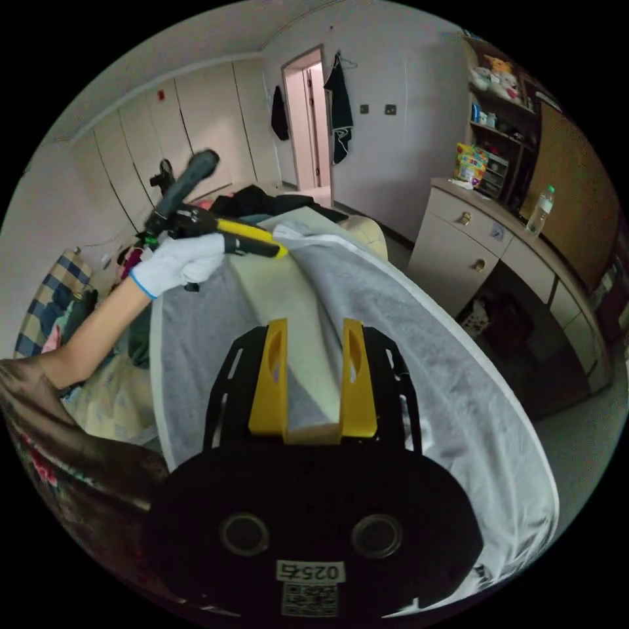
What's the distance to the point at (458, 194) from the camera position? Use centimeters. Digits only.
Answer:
50.9
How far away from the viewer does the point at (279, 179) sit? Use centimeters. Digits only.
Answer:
266.4
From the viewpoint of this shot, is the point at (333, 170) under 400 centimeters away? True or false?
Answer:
true
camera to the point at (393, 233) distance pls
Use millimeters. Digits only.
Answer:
1537
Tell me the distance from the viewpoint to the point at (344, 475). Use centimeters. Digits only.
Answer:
4.1
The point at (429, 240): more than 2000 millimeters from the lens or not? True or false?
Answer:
false
